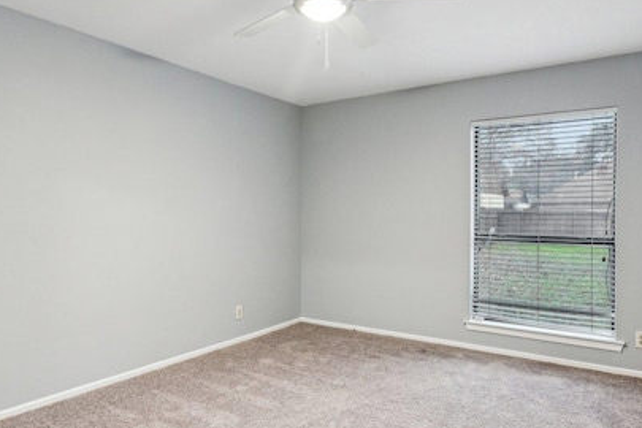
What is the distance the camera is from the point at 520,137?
13.0 feet

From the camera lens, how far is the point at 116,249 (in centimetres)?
336

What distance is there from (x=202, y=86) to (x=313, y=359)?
251 centimetres

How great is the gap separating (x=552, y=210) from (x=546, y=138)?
59cm

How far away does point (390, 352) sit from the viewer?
405cm

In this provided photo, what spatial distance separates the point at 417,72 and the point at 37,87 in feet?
9.24

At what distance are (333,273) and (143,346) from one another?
2.10 metres

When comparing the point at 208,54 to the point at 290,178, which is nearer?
the point at 208,54

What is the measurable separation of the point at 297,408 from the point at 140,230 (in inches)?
69.2

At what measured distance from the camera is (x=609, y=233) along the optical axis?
3.57 m

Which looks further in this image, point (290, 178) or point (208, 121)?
point (290, 178)

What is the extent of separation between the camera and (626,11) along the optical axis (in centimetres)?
276

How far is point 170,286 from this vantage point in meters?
3.74

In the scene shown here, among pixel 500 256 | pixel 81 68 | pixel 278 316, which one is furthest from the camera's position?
pixel 278 316

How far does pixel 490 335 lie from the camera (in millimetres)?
4040

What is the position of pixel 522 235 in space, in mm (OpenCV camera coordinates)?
(1712, 185, 3946)

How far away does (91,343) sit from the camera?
3.19 metres

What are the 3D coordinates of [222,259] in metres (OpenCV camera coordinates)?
(-0.89, 0.41, 4.22)

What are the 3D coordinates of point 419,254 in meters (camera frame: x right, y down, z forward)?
(0.94, 0.39, 4.43)

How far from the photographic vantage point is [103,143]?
10.7 feet

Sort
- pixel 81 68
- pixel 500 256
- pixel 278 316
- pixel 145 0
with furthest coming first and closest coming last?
pixel 278 316 → pixel 500 256 → pixel 81 68 → pixel 145 0

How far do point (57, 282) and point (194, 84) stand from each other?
75.4 inches

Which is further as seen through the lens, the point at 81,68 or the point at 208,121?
the point at 208,121
